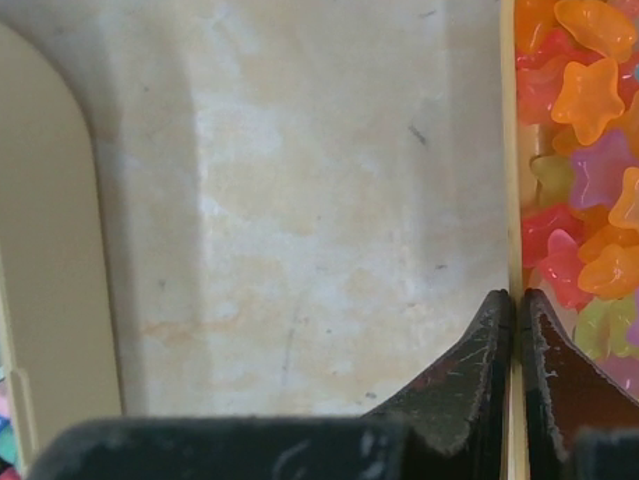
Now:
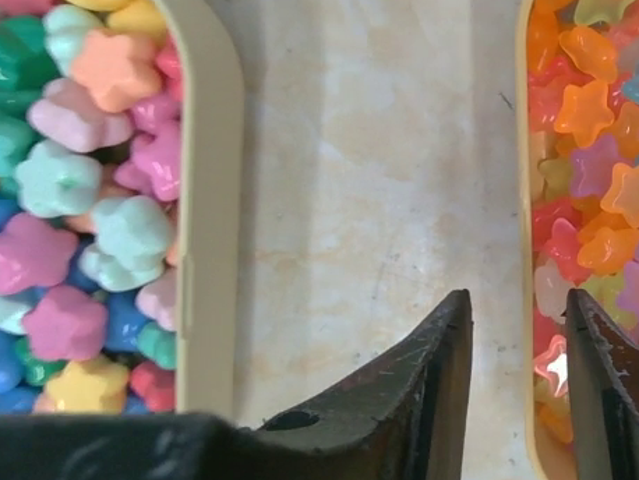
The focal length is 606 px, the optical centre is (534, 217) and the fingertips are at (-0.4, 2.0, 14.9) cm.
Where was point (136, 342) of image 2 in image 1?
out of view
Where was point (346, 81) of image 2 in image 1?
[221, 123]
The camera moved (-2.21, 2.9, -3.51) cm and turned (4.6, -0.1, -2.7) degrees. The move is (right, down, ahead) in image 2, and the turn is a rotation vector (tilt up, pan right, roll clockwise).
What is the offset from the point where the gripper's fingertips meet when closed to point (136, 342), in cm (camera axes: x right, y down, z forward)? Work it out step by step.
Same point in image 1: out of view, so can't triangulate
Depth by eye ≈ 19.5 cm
Right of the camera ≈ -13.0 cm
Down from the camera ≈ 4.1 cm
Offset = (right, down, depth) - fingertips = (-13.0, 4.1, 19.5) - (-0.4, 2.0, 14.9) = (-12.6, 2.1, 4.6) cm
If I closed now, would that point be between the fingertips? no
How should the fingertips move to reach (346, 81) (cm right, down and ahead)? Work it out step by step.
Same point in image 1: (221, 123)
Lens distortion: small
Without the rotation = (221, 123) rotated by (-4.6, 0.1, 2.7) degrees = (229, 158)
Disparity in x = 229 - 346 = -117 px
Pixels from centre = 229 - 534 = -305 px
Depth = (focal length * move right - pixels from centre * move ahead) / disparity = (606 * (-2.21) - (-305) * (-3.51)) / (-117) = (-1339.26 - 1070.55) / (-117) = -2409.81 / (-117) = 20.6 cm
Right of the camera = (x - centre x) * depth / focal length = (346 - 534) * 20.6 / 606 = -6.4 cm
Down from the camera = (y - centre y) * depth / focal length = (81 - 217) * 20.6 / 606 = -4.6 cm
Offset = (right, down, depth) - fingertips = (-6.4, -4.6, 20.6) - (-0.4, 2.0, 14.9) = (-6.0, -6.6, 5.7) cm
If I closed now, would that point be between the fingertips? no
